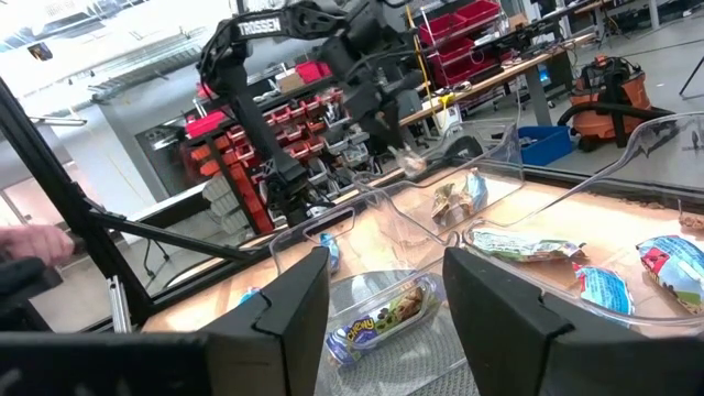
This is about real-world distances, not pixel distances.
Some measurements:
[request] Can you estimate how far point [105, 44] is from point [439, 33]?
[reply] 4.02 m.
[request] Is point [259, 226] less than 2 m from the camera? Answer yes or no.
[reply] No.
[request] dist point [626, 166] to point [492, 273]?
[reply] 0.49 m.
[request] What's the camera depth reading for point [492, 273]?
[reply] 0.08 m.
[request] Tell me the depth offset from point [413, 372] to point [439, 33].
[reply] 4.43 m.
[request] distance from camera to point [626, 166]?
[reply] 0.45 m.
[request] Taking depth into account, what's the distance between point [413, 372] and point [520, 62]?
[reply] 2.84 m.
